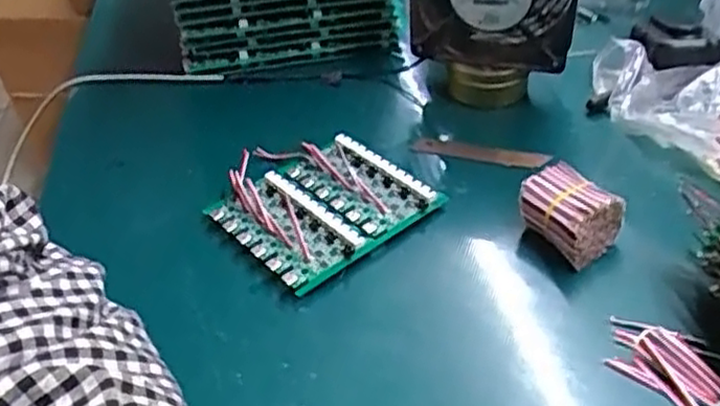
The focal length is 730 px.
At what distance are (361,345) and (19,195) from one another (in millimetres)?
214

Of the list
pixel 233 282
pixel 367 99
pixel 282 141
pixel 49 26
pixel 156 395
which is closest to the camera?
pixel 156 395

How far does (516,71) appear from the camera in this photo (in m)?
0.537

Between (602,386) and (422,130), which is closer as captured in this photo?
(602,386)

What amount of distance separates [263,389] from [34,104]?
1306 mm

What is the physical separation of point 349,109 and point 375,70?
6.0cm

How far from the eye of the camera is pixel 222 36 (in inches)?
24.28

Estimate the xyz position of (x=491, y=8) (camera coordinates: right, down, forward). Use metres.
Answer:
(0.096, -0.142, 0.533)

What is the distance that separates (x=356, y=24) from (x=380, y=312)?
0.296 meters

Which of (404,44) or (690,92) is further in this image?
(404,44)

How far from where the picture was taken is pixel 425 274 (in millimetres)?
438

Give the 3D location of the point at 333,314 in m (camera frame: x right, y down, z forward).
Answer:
(-0.016, 0.065, 0.427)

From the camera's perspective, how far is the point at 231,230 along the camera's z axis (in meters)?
0.472

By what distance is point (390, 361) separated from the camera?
1.304ft

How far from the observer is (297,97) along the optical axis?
2.003 ft

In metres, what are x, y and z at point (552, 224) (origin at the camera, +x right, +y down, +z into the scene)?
(0.114, 0.013, 0.434)

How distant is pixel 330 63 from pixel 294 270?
25.7 cm

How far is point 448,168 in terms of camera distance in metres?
0.513

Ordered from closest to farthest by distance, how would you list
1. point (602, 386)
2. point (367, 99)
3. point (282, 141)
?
point (602, 386)
point (282, 141)
point (367, 99)

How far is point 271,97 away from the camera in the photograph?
613 mm

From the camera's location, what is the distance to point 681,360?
372 millimetres

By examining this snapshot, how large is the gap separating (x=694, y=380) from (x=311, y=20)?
41.9cm

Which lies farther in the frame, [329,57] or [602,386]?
[329,57]
